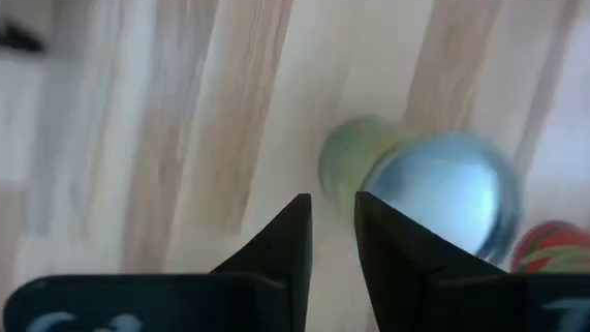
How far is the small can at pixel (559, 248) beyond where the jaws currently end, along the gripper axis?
92 mm.
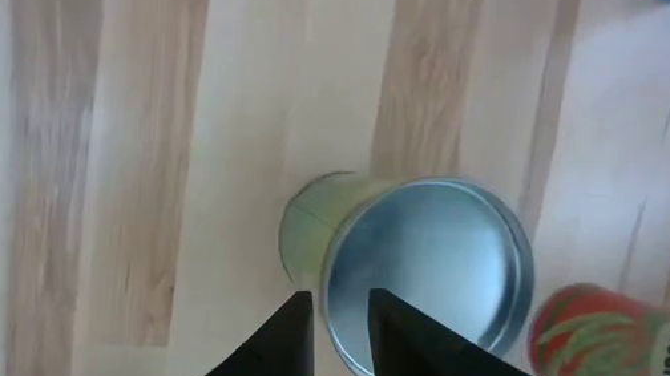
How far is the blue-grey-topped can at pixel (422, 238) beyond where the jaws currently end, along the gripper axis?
28 mm.
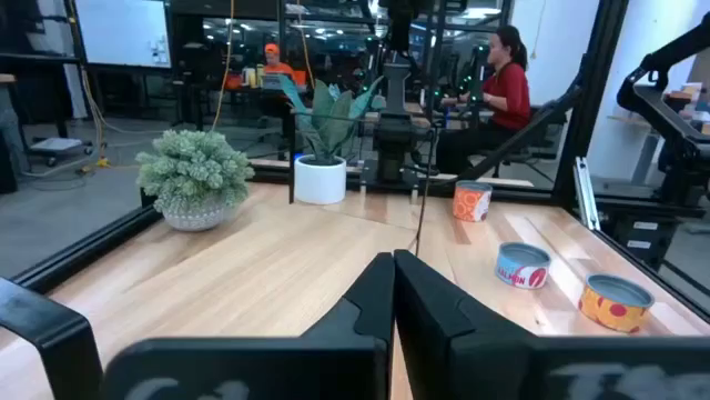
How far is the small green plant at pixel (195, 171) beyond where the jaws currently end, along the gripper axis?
359 mm.
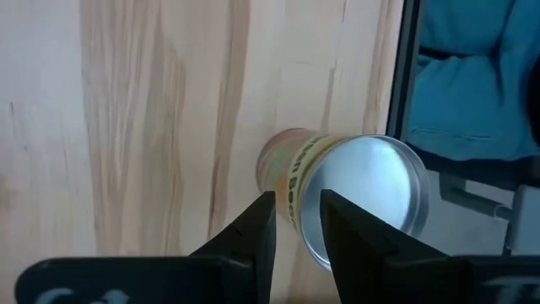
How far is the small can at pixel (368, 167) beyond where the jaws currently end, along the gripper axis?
26 mm.
